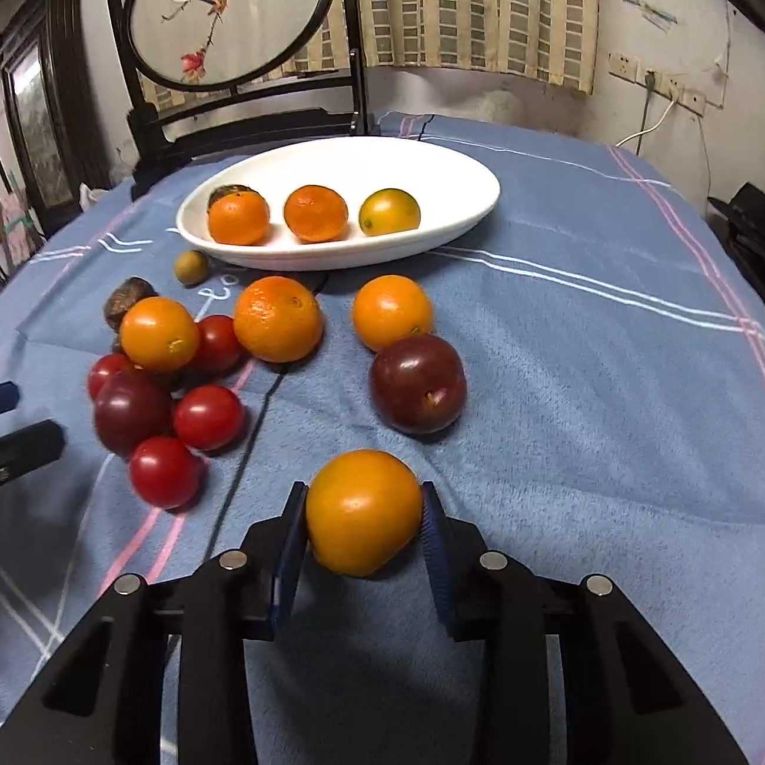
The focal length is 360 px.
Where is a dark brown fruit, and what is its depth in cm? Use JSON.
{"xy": [416, 378], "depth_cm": 12.7}
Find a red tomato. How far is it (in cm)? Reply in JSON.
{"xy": [210, 412], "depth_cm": 13.7}
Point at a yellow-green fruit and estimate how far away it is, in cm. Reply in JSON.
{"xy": [190, 266], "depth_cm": 21.5}
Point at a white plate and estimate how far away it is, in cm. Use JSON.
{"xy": [452, 187], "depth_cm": 26.4}
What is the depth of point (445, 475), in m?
0.135
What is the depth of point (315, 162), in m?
0.317
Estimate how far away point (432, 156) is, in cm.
28.8
